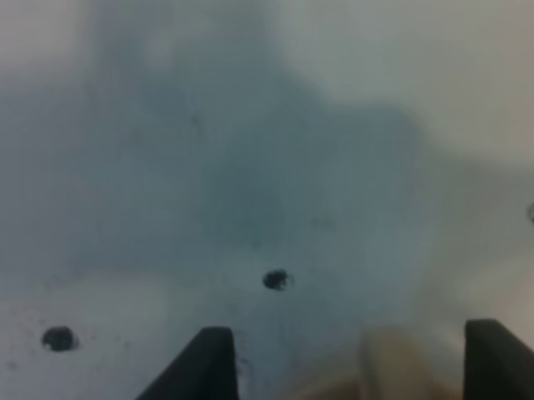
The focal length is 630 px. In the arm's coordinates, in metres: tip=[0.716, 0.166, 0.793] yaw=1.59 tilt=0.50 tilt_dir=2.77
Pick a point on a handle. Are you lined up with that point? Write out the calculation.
Handle: at (396, 377)
Where the gripper would land: (313, 308)
Gap right in the image ~ 0.022 m
Gap up in the image ~ -0.018 m
Image right, in the arm's axes = (cos(yaw), sin(yaw)) = (cos(1.59), sin(1.59)) = (-0.019, 1.000)
Image up, in the arm's axes = (-sin(yaw), cos(yaw)) = (-1.000, -0.019)
Move = gap right * image right + gap up * image up = 0.022 * (-0.019, 1.000) + (-0.018) * (-1.000, -0.019) = (0.018, 0.022) m
New position = tip + move = (0.716, 0.166) + (0.018, 0.022) = (0.734, 0.188) m
Distance to move = sqrt(0.018**2 + 0.022**2) = 0.028 m
Lined up (within 0.02 m)? 0.028 >= 0.02, so no
